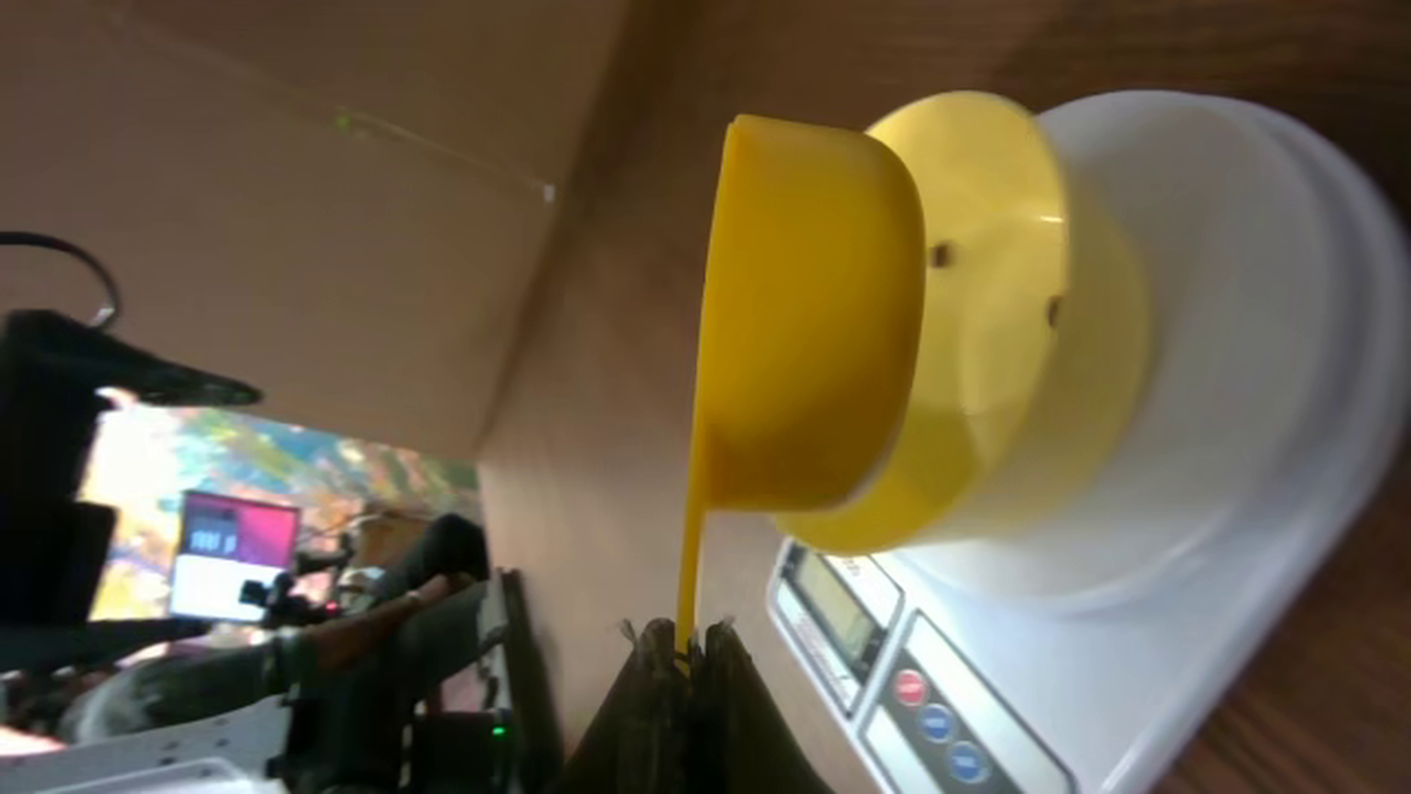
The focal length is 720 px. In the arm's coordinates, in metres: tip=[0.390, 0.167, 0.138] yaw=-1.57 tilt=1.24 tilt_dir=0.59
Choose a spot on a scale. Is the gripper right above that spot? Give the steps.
Scale: at (1021, 660)
Where the gripper would land: (1202, 701)
Offset right in the picture ~ -0.040 m
Offset up in the picture ~ 0.013 m
Picture right, in the arm's axes = (cos(yaw), sin(yaw)) = (cos(-1.57), sin(-1.57)) = (0.001, -1.000)
Picture up, in the arm's axes = (-sin(yaw), cos(yaw)) = (1.000, 0.001)
Move = offset right * picture right + offset up * picture up = -0.040 * (0.001, -1.000) + 0.013 * (1.000, 0.001) = (0.013, 0.040) m
Goal = tip + move = (0.390, 0.167) + (0.013, 0.040) = (0.403, 0.207) m
Distance to move = sqrt(0.013**2 + 0.040**2) = 0.042 m
Lined up (within 0.02 m)? 0.042 >= 0.02, so no
